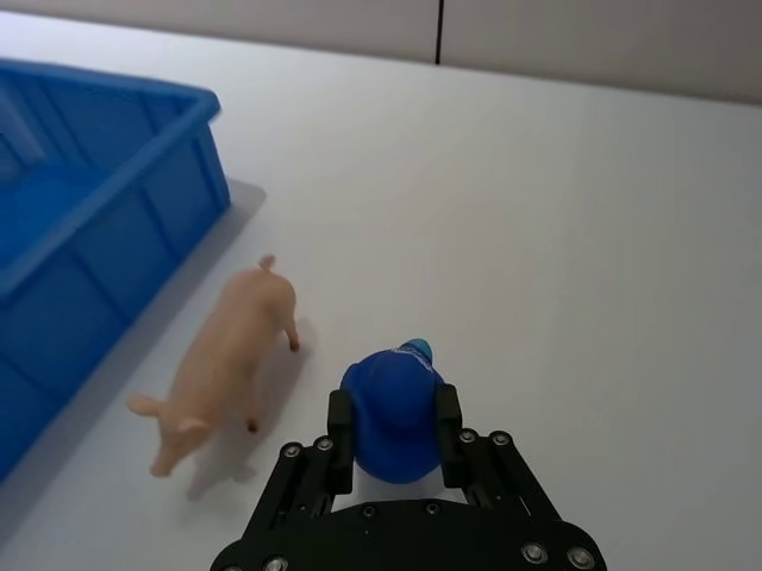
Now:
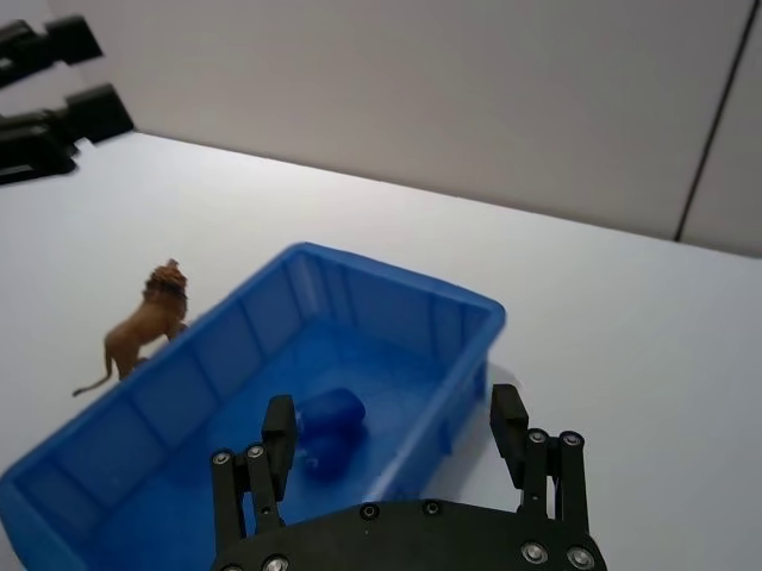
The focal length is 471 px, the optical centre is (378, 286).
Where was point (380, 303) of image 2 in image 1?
[98, 122]
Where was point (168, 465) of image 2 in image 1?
out of view
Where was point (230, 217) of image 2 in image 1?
out of view
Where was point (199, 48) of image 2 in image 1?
out of view
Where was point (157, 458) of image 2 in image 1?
out of view
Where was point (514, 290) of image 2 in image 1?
[272, 116]
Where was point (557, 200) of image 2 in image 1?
[322, 32]
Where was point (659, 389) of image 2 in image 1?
[396, 181]
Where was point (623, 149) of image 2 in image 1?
out of view
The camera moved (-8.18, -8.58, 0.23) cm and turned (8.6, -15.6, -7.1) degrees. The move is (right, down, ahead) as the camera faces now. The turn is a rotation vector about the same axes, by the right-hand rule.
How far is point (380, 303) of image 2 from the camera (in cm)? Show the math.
Match in image 1: (98, 122)
Lens distortion: small
Without the rotation = (98, 122) rotated by (-8.6, 15.6, 7.1) degrees = (272, 190)
Parallax in y = 190 − 303 = -113 px
Pixels from centre = 190 − 286 = -96 px
Depth = (focal length × move down − pixels from centre × move ahead) / parallax = (471 × (-8.58) − (-96) × 0.23) / (-113) = (-4041.18 − (-22.08)) / (-113) = -4019.1 / (-113) = 35.6 cm
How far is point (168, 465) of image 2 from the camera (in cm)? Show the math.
Match in image 1: out of view, so can't triangulate
Depth ≈ 30.9 cm
